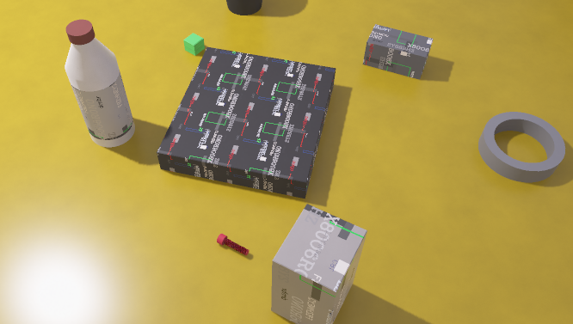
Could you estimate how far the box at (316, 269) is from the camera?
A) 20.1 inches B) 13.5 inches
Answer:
A
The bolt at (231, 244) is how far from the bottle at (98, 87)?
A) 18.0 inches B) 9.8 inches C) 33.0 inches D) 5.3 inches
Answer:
B
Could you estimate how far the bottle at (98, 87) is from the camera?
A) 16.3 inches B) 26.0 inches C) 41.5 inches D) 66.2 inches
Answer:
B
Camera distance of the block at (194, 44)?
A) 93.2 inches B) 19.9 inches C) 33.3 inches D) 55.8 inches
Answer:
C
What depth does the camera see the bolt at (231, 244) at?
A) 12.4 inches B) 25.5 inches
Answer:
B
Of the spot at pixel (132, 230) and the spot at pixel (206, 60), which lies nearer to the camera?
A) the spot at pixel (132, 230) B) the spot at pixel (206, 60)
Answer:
A
